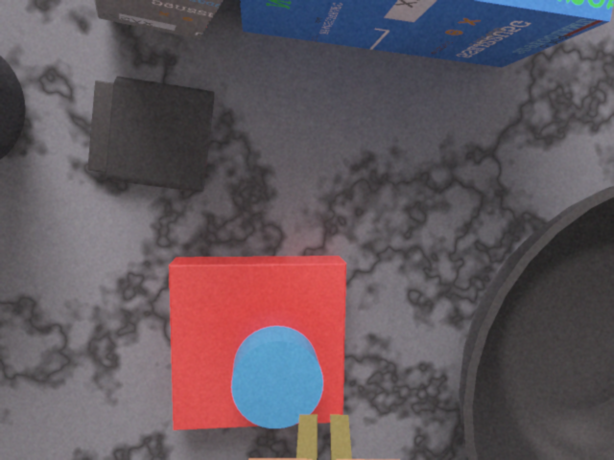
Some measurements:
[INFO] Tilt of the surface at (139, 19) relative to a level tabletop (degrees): 90 degrees
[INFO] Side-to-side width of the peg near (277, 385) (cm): 3.1 centimetres
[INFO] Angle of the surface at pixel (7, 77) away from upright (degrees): 5 degrees
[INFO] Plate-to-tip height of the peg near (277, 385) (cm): 1.6 centimetres
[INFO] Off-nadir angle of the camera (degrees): 9 degrees
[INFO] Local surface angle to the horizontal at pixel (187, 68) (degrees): 0 degrees
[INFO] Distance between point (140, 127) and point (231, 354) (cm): 8.9 centimetres
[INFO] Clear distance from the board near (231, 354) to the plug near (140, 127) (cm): 2.6 centimetres
